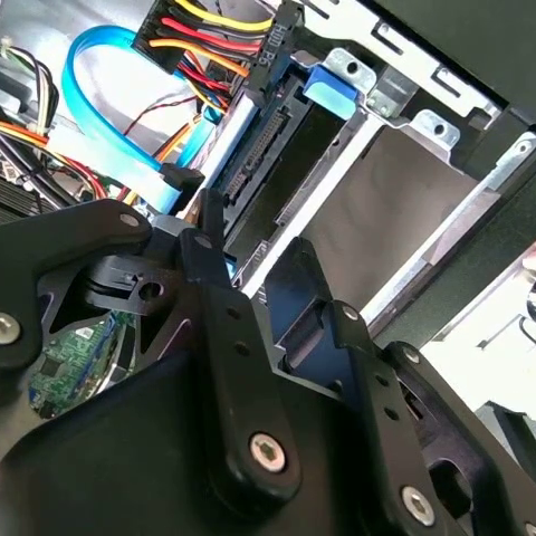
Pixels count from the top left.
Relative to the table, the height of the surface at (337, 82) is sixteen centimetres.
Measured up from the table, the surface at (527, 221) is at eighteen centimetres.
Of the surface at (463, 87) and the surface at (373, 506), the surface at (373, 506) is higher.
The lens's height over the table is thirty-one centimetres.
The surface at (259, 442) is twenty-six centimetres above the table.
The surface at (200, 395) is twenty-five centimetres above the table.
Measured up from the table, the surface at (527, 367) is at zero centimetres.
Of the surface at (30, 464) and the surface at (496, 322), the surface at (496, 322) is lower.
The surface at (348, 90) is sixteen centimetres above the table.
